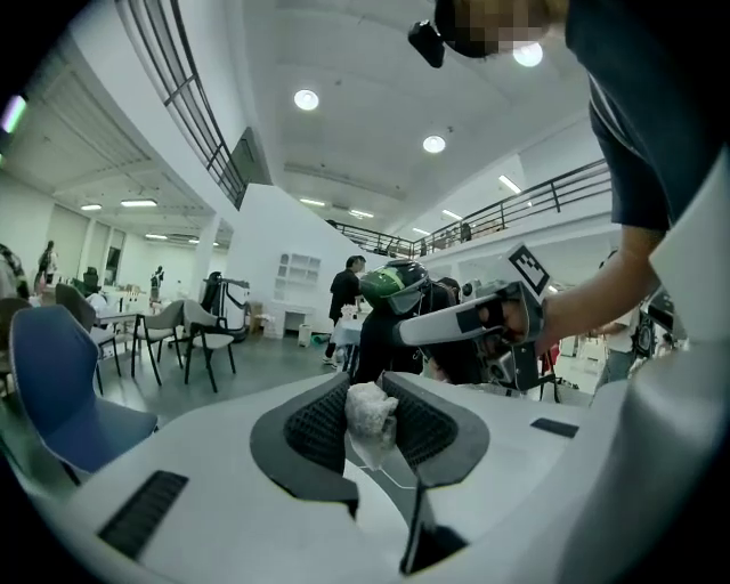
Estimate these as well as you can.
Q: Estimate the camera's range to pixel [434, 165]. Use m. A rough figure will do.
A: 5.3 metres
Q: How far does the camera sit from pixel [443, 167]? Use m. A rough figure will do.
A: 5.2 metres
Q: How far does the camera sit from pixel [261, 381]? Use m. A rough figure will do.
A: 1.8 metres
Q: How far into the scene is pixel [330, 194], counting from the camera? Use m. A rough figure will do.
A: 7.9 metres
Q: What's the depth to pixel [449, 222]? Use m. A rough figure will do.
A: 8.3 metres
Q: What's the as-the-crow-flies distance from pixel [449, 222] to pixel [434, 183]? Use m. A rough figure will do.
A: 2.9 metres
Q: How far would I have to move to get from pixel [261, 381] to pixel [434, 165] in a straight line? Use m. A rough figure will do.
A: 7.7 metres
Q: Find which of pixel [434, 183] and pixel [229, 260] lies farther from the camera.
A: pixel [434, 183]
